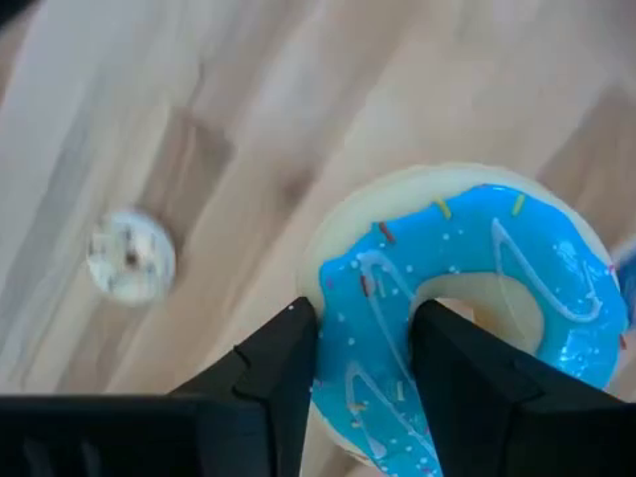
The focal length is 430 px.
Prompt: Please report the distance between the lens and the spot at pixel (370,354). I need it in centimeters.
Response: I'd estimate 9.6 centimeters.

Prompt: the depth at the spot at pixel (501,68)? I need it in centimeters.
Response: 18.9 centimeters, roughly.

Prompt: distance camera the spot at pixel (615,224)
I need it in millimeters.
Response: The camera is 193 millimeters from the spot at pixel (615,224).

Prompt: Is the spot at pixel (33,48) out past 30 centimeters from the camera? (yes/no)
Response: No

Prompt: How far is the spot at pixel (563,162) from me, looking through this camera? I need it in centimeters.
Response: Maybe 19.2 centimeters.

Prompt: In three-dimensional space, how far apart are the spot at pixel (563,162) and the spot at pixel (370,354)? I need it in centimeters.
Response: 15.1 centimeters

